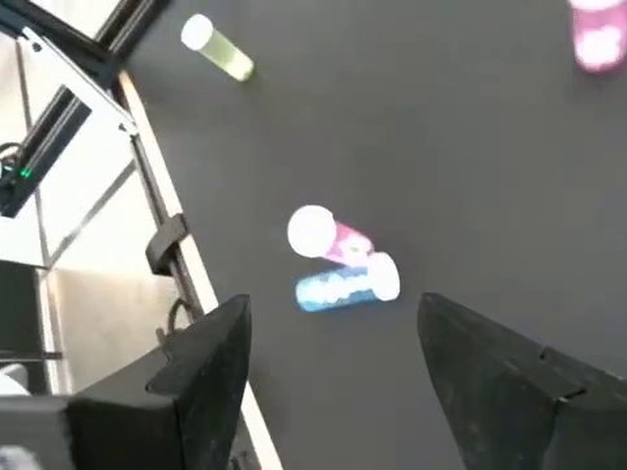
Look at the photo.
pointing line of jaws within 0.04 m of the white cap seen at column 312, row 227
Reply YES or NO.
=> YES.
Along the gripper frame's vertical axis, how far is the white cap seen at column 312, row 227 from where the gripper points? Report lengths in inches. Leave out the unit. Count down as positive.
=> 0.8
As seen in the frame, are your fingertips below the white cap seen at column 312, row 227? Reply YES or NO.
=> YES.
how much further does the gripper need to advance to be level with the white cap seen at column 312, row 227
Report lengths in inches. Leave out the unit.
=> 4.8
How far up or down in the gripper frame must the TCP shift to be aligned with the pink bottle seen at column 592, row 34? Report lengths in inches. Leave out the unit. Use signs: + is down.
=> -3.0
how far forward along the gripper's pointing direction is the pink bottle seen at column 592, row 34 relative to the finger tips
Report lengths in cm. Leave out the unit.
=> 12.3
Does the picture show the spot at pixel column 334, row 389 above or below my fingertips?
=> Below.
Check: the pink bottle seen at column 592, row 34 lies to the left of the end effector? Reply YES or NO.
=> NO.
